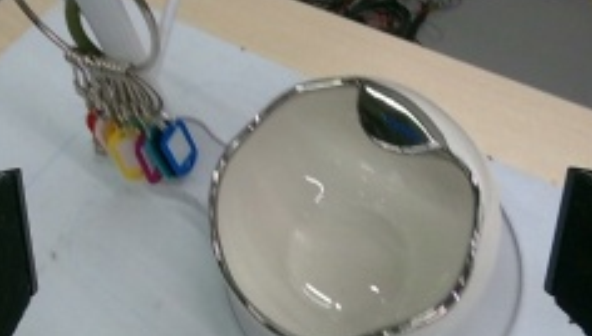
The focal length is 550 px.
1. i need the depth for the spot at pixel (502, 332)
Roughly 11.5 inches from the viewpoint.
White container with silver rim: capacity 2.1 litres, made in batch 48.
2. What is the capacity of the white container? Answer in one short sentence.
The white container has a capacity of 2.1 litres.
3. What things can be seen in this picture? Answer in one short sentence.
There is a white container with a shiny silver rim, a bunch of coloured tags on metal rings, a pale blue surface, a light wooden tabletop, some cables, a grey floor and two dark gripper jaws.
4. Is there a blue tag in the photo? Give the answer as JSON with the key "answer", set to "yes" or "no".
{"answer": "yes"}
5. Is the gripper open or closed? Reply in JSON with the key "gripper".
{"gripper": "open"}
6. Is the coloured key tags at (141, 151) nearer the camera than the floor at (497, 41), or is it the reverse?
The coloured key tags, it seems.
